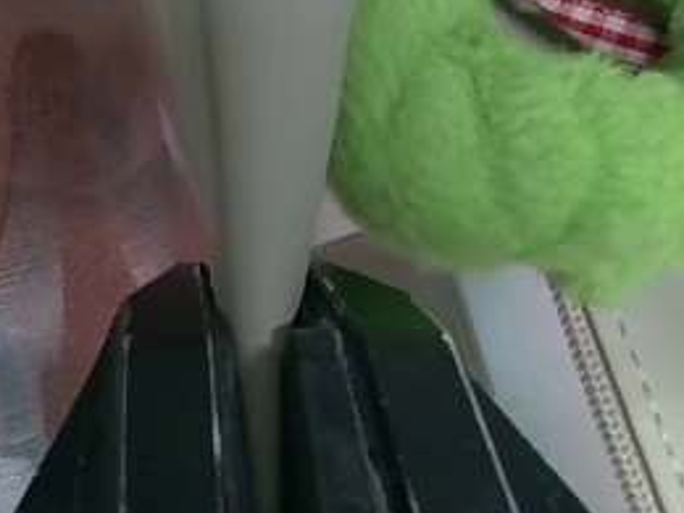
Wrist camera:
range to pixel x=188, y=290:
7.9 cm
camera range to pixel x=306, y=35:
7.9 cm
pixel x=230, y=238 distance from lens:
7.8 cm
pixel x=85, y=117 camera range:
13.7 cm
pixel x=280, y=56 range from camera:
7.8 cm
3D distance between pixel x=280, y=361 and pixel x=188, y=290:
0.9 cm
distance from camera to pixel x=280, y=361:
7.8 cm
